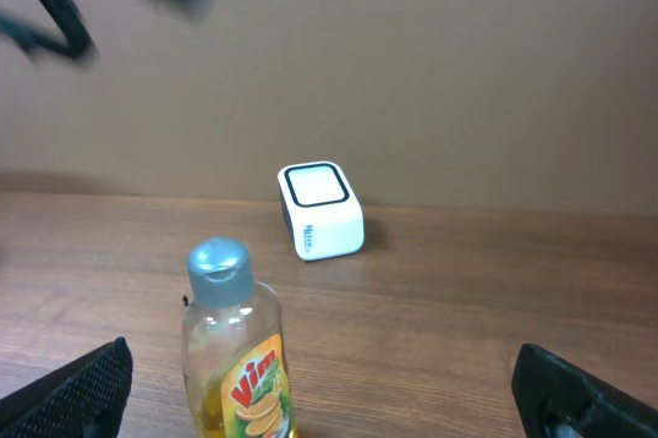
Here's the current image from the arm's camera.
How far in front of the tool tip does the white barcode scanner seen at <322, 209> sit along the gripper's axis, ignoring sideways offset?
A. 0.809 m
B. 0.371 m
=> B
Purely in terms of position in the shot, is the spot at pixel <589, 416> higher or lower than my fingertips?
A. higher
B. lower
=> B
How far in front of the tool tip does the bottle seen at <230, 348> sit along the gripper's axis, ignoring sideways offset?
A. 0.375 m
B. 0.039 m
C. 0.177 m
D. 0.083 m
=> D
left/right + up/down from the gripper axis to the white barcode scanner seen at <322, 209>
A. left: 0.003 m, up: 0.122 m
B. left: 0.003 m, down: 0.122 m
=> B
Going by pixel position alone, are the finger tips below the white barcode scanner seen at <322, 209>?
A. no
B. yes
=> B
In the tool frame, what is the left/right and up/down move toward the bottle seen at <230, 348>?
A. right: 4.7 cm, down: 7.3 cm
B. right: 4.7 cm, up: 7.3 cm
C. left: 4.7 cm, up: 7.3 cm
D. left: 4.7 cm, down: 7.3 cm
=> D
